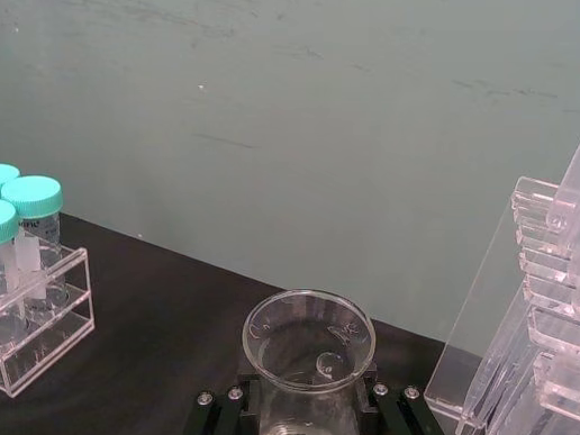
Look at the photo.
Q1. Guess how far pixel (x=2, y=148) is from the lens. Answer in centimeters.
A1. About 99.7 cm

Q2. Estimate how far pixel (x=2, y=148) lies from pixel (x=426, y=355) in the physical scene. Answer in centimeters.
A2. About 103.1 cm

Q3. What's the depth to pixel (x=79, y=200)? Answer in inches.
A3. About 39.0 in

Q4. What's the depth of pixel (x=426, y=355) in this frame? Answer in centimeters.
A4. About 37.0 cm

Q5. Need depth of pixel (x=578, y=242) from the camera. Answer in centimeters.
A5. About 18.0 cm

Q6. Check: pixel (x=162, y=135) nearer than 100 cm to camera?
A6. Yes

